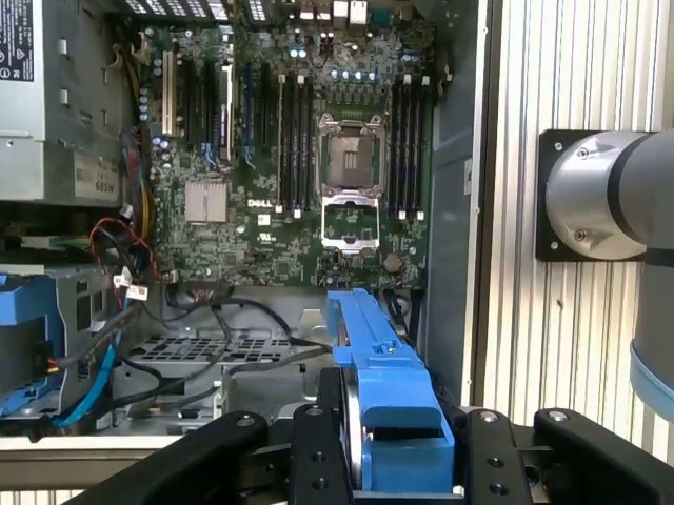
Q1. Which is closest to the camera between the point at (17, 384) and the point at (565, 115)?
A1. The point at (17, 384)

Q2. The point at (103, 282) and the point at (281, 305): which of them is farther from the lens?
A2. The point at (281, 305)

Q3. What is the direct line distance between the point at (103, 282) and the point at (281, 305)?
A3. 18.6 cm

Q4. What's the distance to the point at (330, 63) from the camera position?
A4. 45.9 cm

Q5. Please report the distance between the lens and the point at (108, 231).
A5. 39.0 cm

Q6. Depth estimate for the point at (111, 233), please.
A6. 39.4 cm

